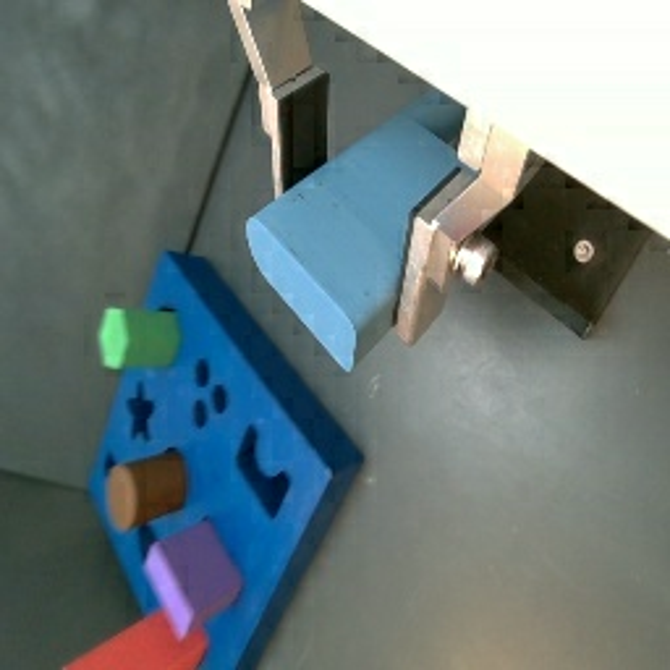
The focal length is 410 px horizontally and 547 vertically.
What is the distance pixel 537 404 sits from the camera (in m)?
0.25

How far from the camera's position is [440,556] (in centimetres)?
28.6

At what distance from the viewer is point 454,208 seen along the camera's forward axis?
107 mm

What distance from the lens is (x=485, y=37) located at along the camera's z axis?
68mm

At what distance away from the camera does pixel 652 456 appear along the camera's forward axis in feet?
0.73

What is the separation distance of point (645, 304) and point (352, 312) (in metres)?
0.20

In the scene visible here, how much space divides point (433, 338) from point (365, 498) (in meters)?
0.11

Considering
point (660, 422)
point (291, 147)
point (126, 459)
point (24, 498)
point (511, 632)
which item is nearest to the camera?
point (291, 147)

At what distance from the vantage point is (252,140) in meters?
0.39

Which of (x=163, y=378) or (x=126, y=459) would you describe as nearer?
(x=163, y=378)

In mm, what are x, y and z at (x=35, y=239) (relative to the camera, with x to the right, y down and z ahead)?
(-285, -72, 397)

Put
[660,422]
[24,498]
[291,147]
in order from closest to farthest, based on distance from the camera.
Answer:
[291,147]
[660,422]
[24,498]

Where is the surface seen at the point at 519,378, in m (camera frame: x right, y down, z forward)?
(0.122, 0.019, 0.260)

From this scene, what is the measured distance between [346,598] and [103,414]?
1.056 feet

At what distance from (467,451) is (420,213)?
20.0 cm

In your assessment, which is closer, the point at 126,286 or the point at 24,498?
the point at 126,286

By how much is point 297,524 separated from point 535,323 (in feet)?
0.62

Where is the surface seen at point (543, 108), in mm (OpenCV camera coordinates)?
(35, -28, 66)

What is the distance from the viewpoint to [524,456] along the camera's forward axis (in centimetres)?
25.8

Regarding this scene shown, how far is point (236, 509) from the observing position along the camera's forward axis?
32.5 cm

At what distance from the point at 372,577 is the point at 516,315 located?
7.09 inches

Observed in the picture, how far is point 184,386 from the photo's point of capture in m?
0.36

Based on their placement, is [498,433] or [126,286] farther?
[126,286]
